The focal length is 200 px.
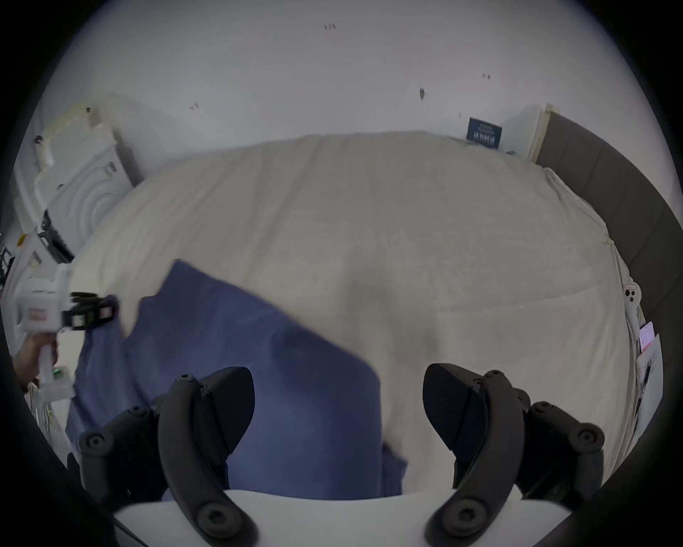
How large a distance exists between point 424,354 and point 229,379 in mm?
157

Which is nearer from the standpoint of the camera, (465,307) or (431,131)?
(465,307)

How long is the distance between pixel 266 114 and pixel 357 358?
92.2 centimetres

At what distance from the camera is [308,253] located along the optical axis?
0.802 feet

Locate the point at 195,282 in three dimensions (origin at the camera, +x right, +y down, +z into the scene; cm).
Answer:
(-18.4, 1.0, 21.2)

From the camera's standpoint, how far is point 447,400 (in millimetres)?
74

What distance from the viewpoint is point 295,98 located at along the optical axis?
582 millimetres

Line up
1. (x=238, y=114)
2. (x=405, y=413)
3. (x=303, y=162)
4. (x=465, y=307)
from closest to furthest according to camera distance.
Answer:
(x=405, y=413), (x=465, y=307), (x=303, y=162), (x=238, y=114)

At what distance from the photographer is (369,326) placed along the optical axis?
18.5cm

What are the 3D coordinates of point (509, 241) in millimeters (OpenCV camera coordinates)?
(262, -51, 243)

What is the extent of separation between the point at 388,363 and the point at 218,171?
64.4cm

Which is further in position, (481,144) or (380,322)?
(481,144)

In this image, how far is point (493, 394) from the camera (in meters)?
0.051

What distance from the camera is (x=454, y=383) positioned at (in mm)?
73

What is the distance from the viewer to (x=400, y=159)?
1.400 ft

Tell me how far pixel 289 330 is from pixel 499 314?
0.223 meters

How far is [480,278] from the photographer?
20.8cm

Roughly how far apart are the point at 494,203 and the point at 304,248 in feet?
1.186

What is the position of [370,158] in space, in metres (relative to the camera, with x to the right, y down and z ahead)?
(0.068, -0.278, 0.434)

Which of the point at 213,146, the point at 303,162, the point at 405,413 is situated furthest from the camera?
the point at 213,146

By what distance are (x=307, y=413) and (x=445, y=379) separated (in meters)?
0.108

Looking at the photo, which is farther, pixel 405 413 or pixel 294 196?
pixel 294 196

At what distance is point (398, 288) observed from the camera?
20.8 centimetres
